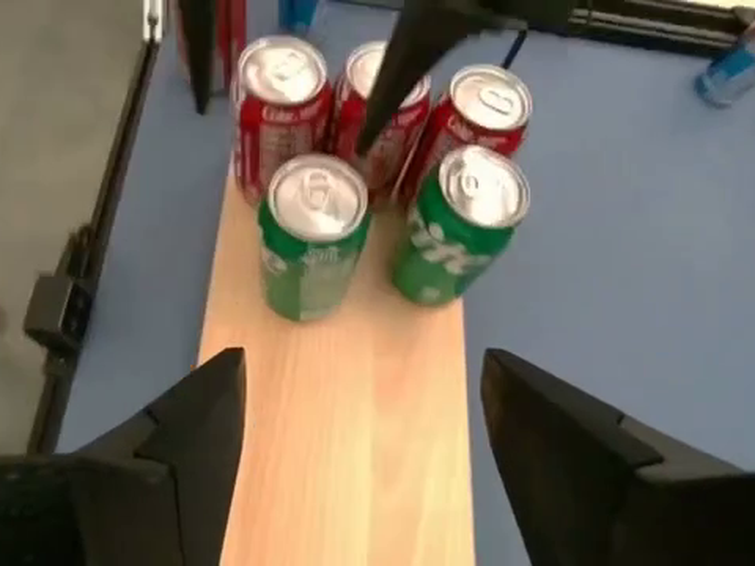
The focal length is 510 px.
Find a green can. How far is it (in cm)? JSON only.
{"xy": [313, 217], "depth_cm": 27.5}
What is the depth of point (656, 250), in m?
0.504
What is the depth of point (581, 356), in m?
0.449
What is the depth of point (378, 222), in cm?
41.8
